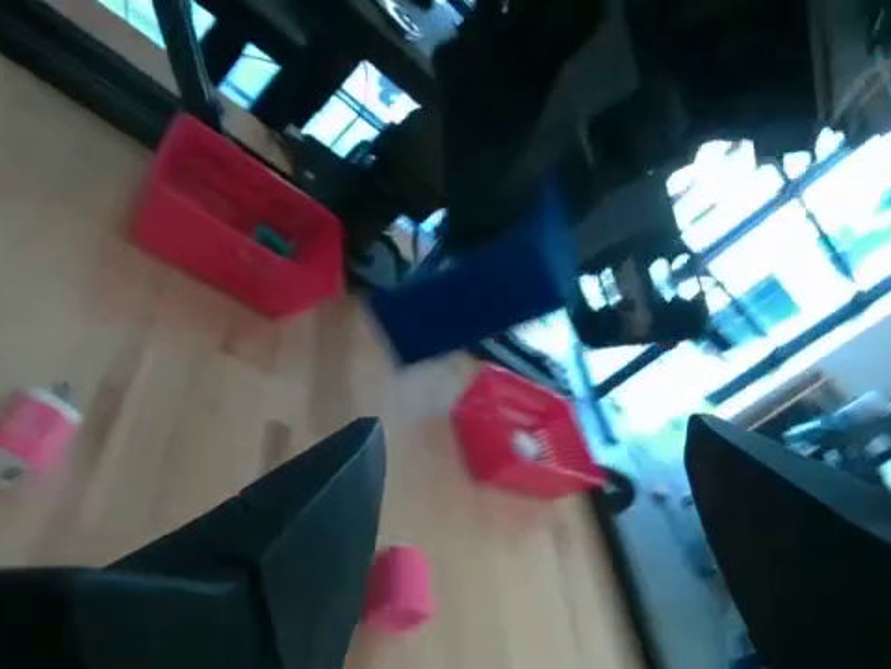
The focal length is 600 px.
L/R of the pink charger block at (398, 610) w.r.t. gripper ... left
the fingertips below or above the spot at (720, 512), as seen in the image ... above
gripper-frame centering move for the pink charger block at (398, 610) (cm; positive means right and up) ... [-6.7, -22.4]
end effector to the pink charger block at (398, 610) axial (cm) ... 18.1
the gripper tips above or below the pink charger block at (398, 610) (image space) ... above
